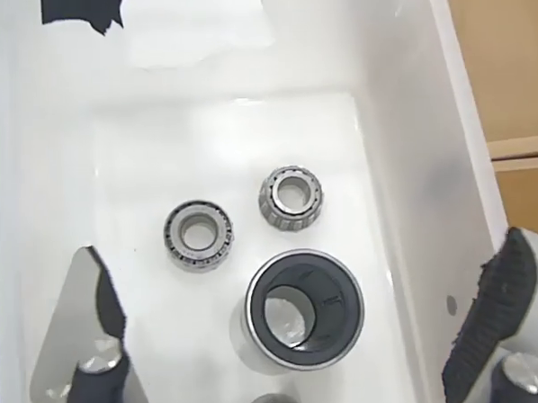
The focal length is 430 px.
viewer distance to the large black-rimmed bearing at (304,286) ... 21 cm
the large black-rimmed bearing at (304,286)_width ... 5 cm
